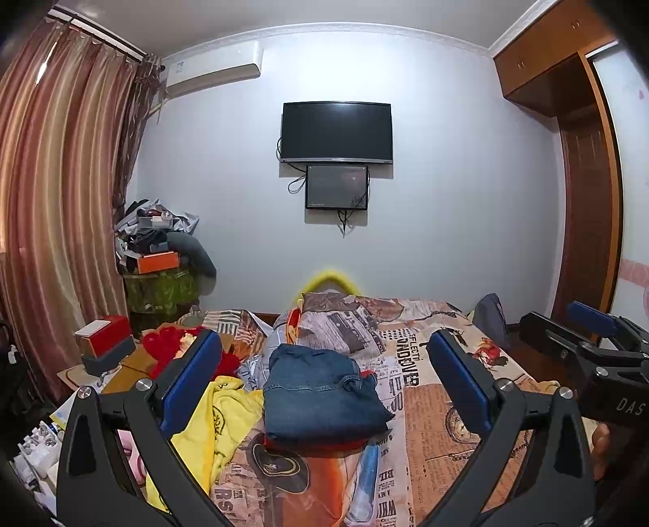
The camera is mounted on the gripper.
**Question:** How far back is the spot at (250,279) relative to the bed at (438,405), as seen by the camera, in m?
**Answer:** About 1.31 m.

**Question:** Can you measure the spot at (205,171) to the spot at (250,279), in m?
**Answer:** Looks like 0.89 m.

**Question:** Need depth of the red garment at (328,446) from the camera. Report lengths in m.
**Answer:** 0.37 m from the camera.

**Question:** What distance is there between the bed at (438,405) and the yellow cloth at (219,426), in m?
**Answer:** ~0.46 m

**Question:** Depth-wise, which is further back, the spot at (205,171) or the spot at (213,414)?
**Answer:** It would be the spot at (205,171).

